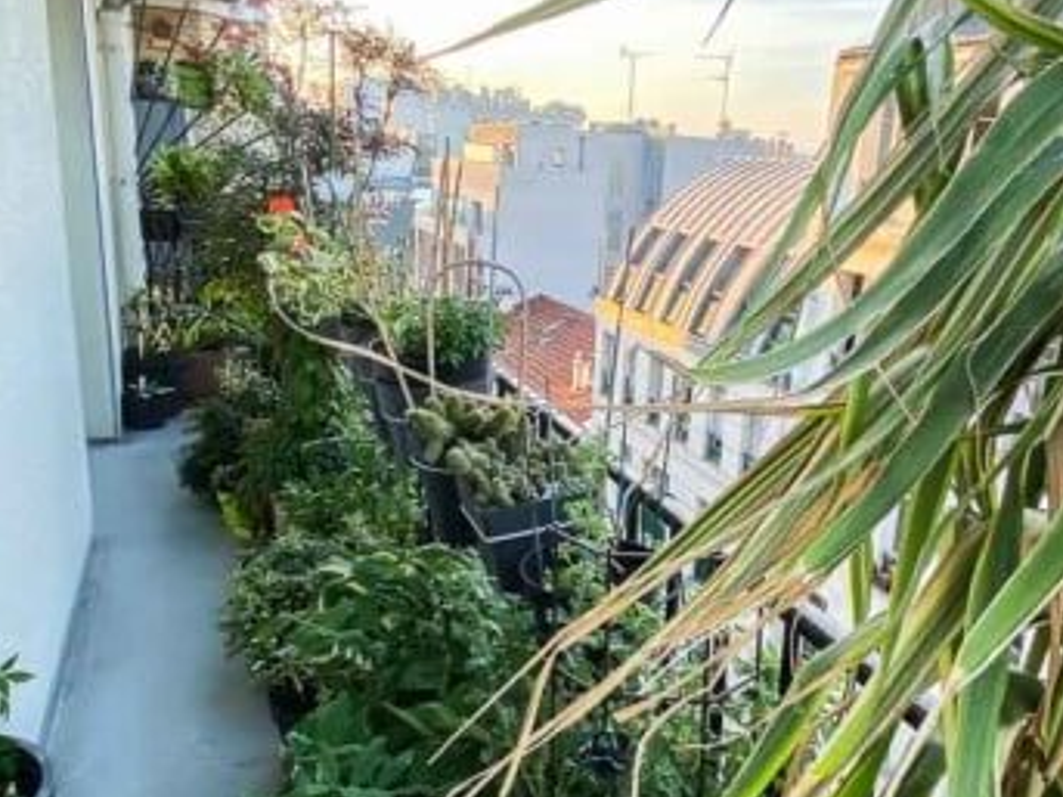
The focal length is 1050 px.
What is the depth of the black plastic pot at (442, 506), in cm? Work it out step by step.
Endpoints: (430, 464), (455, 549)
Real span ≈ 20.3 cm
Span in pixels = √((455 − 430)² + (549 − 464)²) = 89 px
Distance = focal length × real span ÷ span in pixels = 1050 × 20.3 ÷ 89 = 239.5 cm
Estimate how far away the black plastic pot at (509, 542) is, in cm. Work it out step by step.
Endpoints: (528, 498), (528, 600)
Real span ≈ 20.1 cm
Span in pixels = 600 − 498 = 102 px
Distance = focal length × real span ÷ span in pixels = 1050 × 20.1 ÷ 102 = 206.9 cm
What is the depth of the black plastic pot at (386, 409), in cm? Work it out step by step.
Endpoints: (374, 366), (404, 453)
Real span ≈ 24.6 cm
Span in pixels = √((404 − 374)² + (453 − 366)²) = 92 px
Distance = focal length × real span ÷ span in pixels = 1050 × 24.6 ÷ 92 = 280.8 cm
